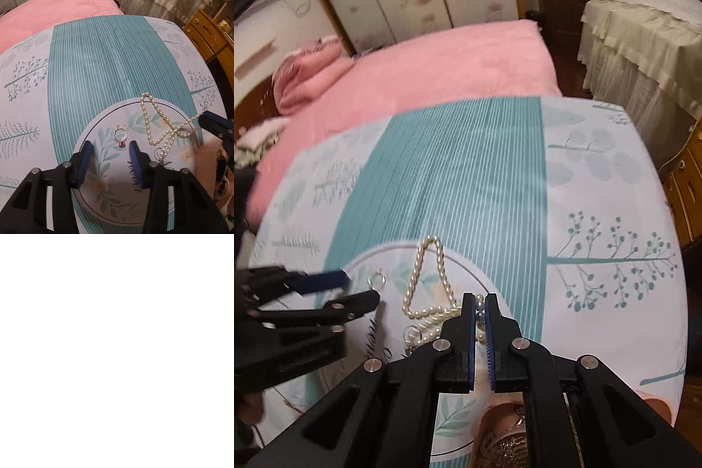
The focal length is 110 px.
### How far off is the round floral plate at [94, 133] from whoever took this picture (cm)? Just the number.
13.2

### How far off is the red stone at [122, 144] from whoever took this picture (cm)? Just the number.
13.0

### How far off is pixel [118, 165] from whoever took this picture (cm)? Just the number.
12.9

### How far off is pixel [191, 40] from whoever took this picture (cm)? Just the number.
55.8

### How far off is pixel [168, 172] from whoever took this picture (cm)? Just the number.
7.3

